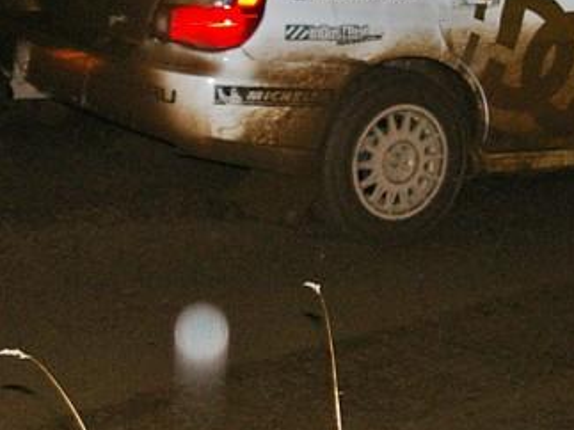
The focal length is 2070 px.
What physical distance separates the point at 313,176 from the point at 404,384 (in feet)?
4.97

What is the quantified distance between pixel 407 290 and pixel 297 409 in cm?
145

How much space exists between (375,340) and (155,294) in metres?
0.84

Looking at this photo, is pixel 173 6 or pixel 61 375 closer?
pixel 61 375

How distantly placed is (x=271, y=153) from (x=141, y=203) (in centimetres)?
87

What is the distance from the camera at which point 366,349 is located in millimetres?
7094

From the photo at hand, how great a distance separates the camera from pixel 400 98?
8.16m

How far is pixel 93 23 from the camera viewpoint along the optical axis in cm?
809

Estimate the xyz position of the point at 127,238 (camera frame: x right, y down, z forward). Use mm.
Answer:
(-621, 92, 8104)

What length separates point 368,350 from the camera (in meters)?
7.08

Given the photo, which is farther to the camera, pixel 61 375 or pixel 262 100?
pixel 262 100

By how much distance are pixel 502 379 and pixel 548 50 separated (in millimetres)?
2018

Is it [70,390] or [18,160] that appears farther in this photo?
[18,160]

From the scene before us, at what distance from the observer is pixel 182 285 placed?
760 centimetres

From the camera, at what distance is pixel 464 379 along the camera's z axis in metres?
6.84

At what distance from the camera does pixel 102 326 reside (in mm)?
7066

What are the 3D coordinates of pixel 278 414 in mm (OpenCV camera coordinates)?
(-26, 611, 6371)

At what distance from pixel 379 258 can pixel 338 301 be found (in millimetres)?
589

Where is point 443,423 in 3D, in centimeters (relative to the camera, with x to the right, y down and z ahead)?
(48, 65, 640)

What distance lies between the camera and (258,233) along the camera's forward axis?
8.29m

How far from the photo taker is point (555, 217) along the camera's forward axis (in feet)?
29.4
